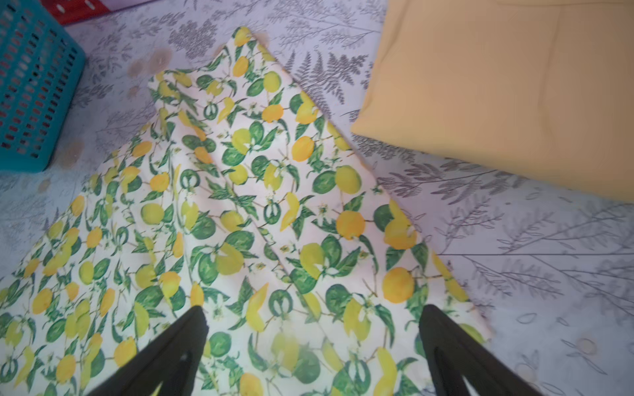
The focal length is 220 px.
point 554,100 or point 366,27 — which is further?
point 366,27

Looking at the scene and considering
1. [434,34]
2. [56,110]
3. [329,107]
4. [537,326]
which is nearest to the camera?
[537,326]

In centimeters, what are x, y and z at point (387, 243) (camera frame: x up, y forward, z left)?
(-3.7, 17.4, -5.8)

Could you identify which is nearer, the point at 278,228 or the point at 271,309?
the point at 271,309

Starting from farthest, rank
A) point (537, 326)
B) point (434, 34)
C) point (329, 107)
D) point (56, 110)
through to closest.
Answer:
1. point (56, 110)
2. point (329, 107)
3. point (434, 34)
4. point (537, 326)

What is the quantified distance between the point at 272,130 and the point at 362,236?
5.25 inches

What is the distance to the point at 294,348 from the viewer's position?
0.569ft

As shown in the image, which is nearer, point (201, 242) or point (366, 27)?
point (201, 242)

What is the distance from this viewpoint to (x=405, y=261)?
0.17 meters

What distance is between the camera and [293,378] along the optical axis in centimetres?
16.8

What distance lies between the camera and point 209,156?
23.6cm

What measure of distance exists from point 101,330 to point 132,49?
354 millimetres

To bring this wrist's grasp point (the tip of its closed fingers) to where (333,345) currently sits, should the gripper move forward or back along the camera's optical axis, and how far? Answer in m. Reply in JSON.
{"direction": "forward", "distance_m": 0.073}

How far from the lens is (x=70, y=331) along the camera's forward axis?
23.5cm

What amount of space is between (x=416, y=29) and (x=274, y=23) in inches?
6.70

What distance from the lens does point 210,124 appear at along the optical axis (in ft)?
0.83

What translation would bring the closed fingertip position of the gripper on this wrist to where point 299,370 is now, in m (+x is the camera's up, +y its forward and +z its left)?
(-0.075, 0.074, 0.009)

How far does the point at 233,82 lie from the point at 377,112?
179mm

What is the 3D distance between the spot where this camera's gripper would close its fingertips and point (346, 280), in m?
0.09

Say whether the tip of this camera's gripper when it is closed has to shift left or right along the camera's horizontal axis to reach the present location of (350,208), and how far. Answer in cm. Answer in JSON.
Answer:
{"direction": "right", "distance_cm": 3.3}

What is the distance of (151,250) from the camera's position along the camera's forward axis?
0.760ft

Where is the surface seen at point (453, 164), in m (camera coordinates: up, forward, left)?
(0.021, 0.176, -0.111)

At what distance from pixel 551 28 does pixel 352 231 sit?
19.2 cm

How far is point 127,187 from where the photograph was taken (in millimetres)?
254

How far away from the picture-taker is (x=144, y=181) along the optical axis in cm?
25.2

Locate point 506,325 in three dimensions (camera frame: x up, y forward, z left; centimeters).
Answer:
(-8.0, 14.3, -12.5)

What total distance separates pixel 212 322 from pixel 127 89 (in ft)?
1.06
